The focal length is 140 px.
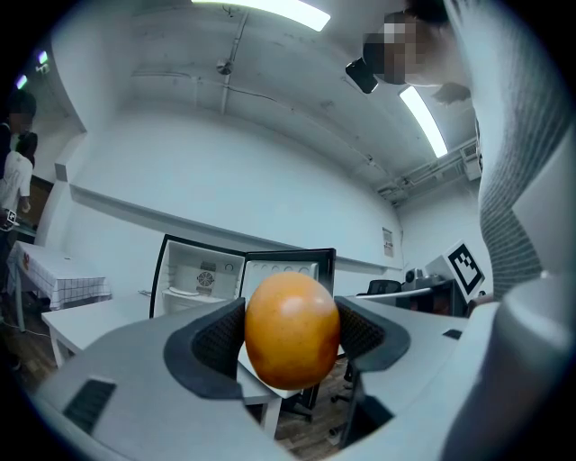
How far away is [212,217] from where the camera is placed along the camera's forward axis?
119.4 cm

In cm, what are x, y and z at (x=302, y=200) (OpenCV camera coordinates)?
(16.6, -39.0, 166.0)

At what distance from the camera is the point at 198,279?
0.67 meters

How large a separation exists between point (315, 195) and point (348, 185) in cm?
83.0

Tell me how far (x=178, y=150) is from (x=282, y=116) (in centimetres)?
142.6

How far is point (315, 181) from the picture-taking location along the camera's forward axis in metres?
1.84

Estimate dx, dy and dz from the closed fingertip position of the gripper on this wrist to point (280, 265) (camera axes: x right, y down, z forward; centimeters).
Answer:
(-3.9, 6.1, 33.9)

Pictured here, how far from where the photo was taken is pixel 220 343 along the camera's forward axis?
68 mm

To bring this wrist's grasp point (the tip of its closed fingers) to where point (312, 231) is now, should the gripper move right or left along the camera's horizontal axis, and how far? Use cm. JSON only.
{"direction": "right", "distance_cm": 27.0}

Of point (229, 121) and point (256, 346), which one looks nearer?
point (256, 346)

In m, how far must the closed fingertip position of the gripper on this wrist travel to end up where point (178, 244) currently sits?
0.65

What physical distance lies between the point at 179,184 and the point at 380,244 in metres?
3.01

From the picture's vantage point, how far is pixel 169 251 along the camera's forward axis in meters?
0.51

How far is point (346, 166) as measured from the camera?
220.8cm

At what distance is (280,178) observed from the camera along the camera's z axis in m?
1.61

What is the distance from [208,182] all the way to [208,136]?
0.71 m

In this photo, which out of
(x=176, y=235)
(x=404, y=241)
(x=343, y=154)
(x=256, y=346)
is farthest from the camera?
(x=404, y=241)

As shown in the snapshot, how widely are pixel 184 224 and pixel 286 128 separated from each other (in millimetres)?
1889

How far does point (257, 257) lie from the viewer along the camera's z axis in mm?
540

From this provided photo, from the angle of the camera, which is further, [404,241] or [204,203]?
[404,241]

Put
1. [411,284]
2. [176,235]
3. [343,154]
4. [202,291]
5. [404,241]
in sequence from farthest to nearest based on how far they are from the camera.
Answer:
[404,241], [343,154], [176,235], [202,291], [411,284]

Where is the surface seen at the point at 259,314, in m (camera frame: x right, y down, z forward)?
(-0.022, 0.061, 0.088)

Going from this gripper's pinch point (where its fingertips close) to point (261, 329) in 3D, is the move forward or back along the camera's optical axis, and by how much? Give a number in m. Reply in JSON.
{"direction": "back", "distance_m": 0.027}

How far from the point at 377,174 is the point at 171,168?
314.4 cm

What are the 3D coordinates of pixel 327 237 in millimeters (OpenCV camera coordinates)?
(475, 73, 1673)

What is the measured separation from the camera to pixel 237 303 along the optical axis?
0.10 m

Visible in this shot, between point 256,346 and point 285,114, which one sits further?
point 285,114
